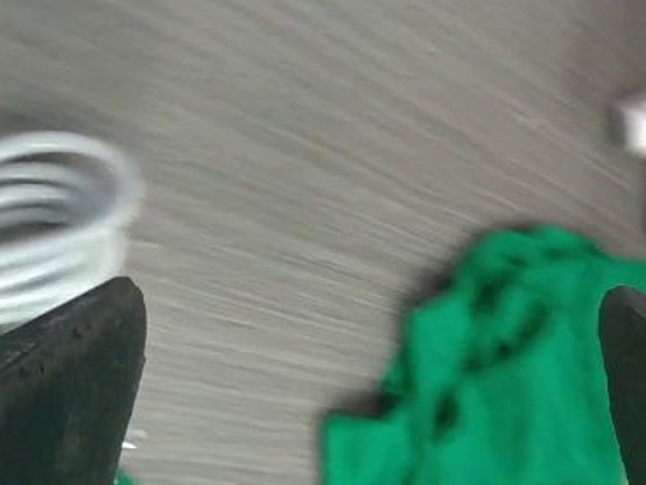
- the spot at (x=412, y=158) behind the spot at (x=42, y=470) (depth): 26.1 cm
- range to the spot at (x=475, y=398): 38.6 cm
- farther target (the spot at (x=270, y=253), the spot at (x=13, y=449)): The spot at (x=270, y=253)
